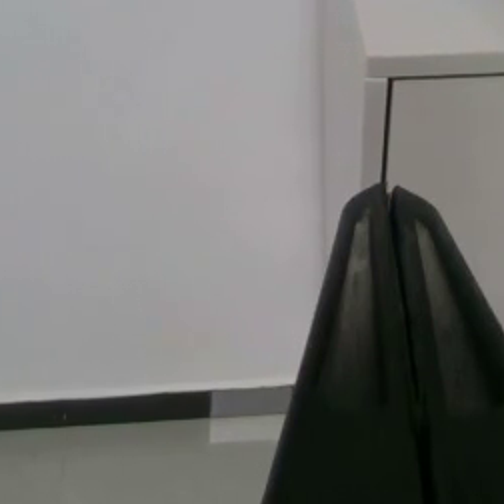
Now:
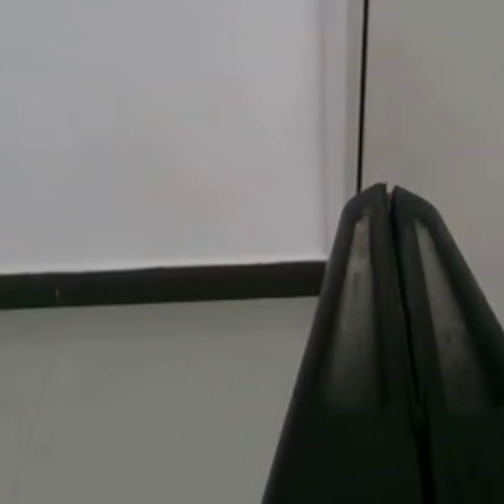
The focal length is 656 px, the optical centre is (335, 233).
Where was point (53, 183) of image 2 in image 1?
[60, 329]
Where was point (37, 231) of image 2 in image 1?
[44, 367]
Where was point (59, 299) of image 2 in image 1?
[66, 421]
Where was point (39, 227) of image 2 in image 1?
[46, 363]
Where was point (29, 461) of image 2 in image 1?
out of view
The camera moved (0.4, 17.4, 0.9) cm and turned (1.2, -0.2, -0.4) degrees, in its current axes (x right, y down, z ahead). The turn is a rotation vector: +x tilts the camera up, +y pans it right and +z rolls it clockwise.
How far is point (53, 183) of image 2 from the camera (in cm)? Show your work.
Match in image 1: (60, 329)
Lens distortion: small
Corrected for the turn = (60, 329) rotated by (-1.2, 0.2, 0.4) degrees = (61, 341)
Disparity in y = 341 - 183 = 158 px
Pixels from centre = 341 - 233 = 108 px
Depth = (focal length * move down - pixels from centre * move ahead) / disparity = (656 * 17.4 - 108 * 0.9) / 158 = (11414.4 - 97.2) / 158 = 11317.2 / 158 = 71.6 cm
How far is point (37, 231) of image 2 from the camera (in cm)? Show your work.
Match in image 1: (44, 367)
Lens distortion: small
Corrected for the turn = (44, 367) rotated by (-1.2, 0.2, 0.4) degrees = (44, 379)
Disparity in y = 379 - 231 = 148 px
Pixels from centre = 379 - 233 = 146 px
Depth = (focal length * move down - pixels from centre * move ahead) / disparity = (656 * 17.4 - 146 * 0.9) / 148 = (11414.4 - 131.4) / 148 = 11283 / 148 = 76.2 cm
